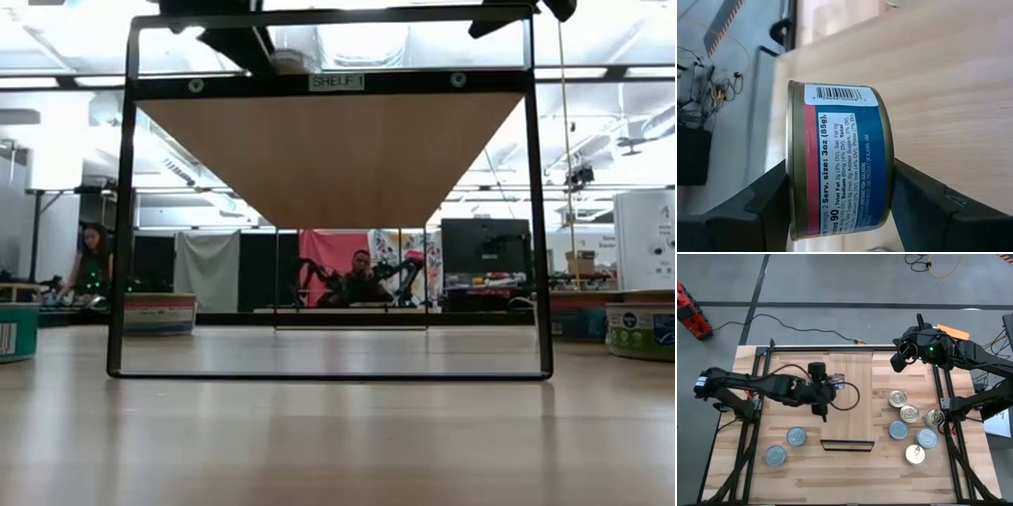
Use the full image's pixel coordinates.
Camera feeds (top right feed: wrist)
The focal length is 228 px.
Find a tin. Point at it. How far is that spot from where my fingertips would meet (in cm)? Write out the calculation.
Where the fingertips would meet: pixel (840, 167), depth ~ 11.0 cm
Tin: pixel (839, 164), depth ~ 8.5 cm
Ahead = object depth - fingertip depth = 8.5 - 11.0 = -2.5 cm
Right of the fingertips ~ -0.3 cm
Down from the fingertips ~ -0.5 cm
Straight-line distance = sqrt(ahead**2 + right**2 + down**2) = sqrt((-2.5)**2 + (-0.3)**2 + (-0.5)**2) = 2.6 cm
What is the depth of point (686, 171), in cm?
222.2
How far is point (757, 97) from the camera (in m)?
2.10
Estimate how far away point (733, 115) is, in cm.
229.6
